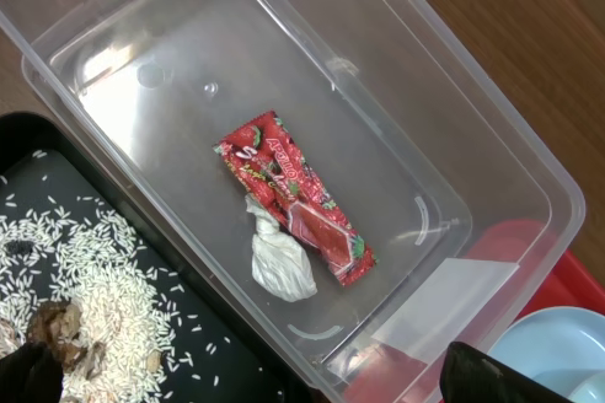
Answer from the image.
**Question:** Looking at the image, how far left or right of the fingertips is the black tray at (x=260, y=398)? No need to be exact. Tell me briefly.
**Answer:** That's 6 mm to the right.

**Question:** How far to the left or right of where the gripper is pointing is the red tray at (x=572, y=288)? No need to be exact. Tell me briefly.
**Answer:** 266 mm to the right or so.

**Question:** What's the approach distance from the fingertips to the red wrapper at (x=260, y=152)? No need to be exact. Tell me briefly.
**Answer:** 202 mm more.

